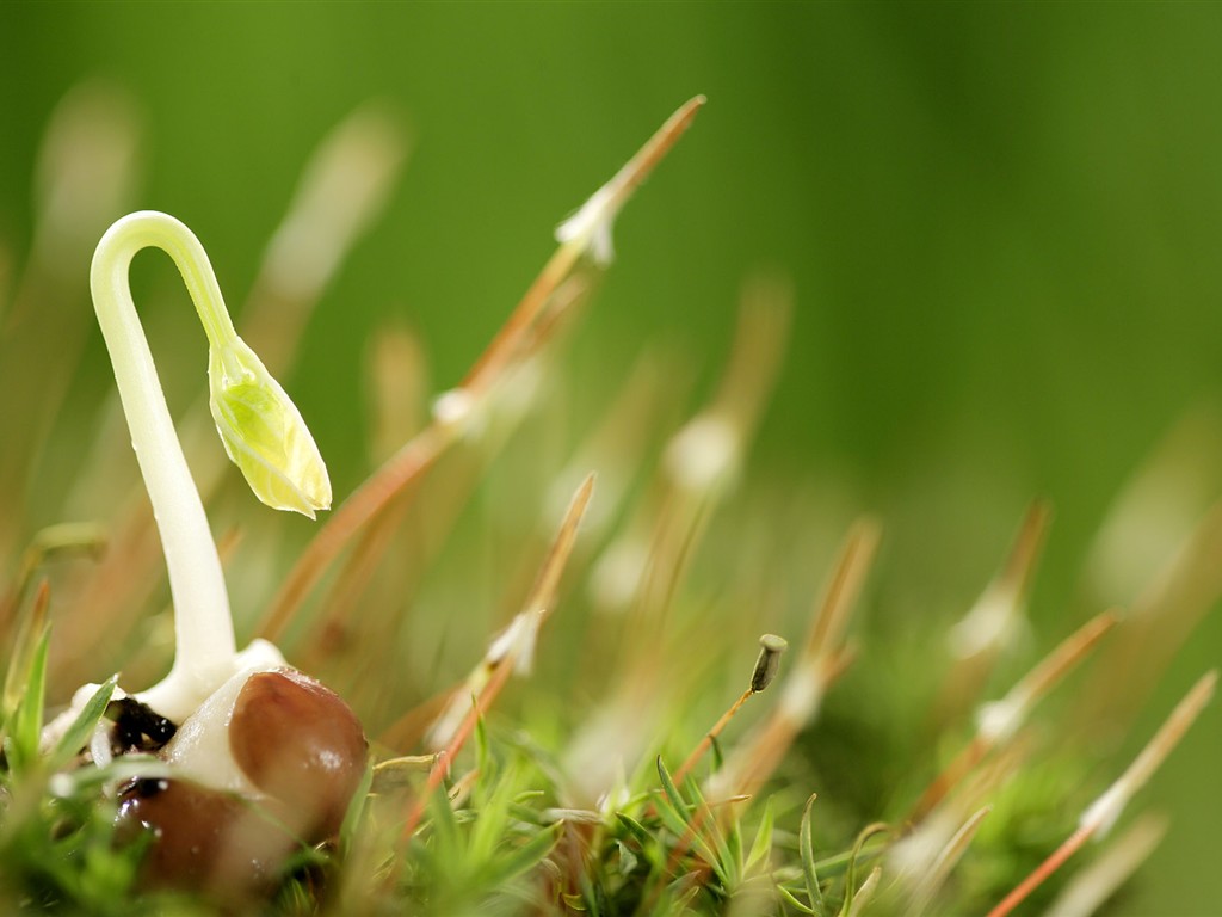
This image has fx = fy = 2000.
Checking: how far is the pale green stem at <166, 453> from the spot at pixel <236, 768> in cm?
2.0cm
Checking: how far is the brown seed at <203, 838> from the white tipped stalk at <1148, 759> in cm?
6.0cm
Checking: how far is the spot at pixel <298, 690> from the spot at pixel <198, 557> in cm?
1.1cm
Determine whether the brown seed at <203, 838> is positioned at a distance of less than 5cm from the camera.
No
From where this photo was taken, how far away is the spot at pixel <236, 768> in cm?
10.8cm
distance camera the white tipped stalk at <1148, 759>
Use cm.
12.8cm
For this image, determine the depth of the pale green stem at <166, 453>. Use cm.
11.7cm
Tell me how far into the scene the spot at pixel <198, 557> sits, measured from the camera. Use cm.
11.7cm
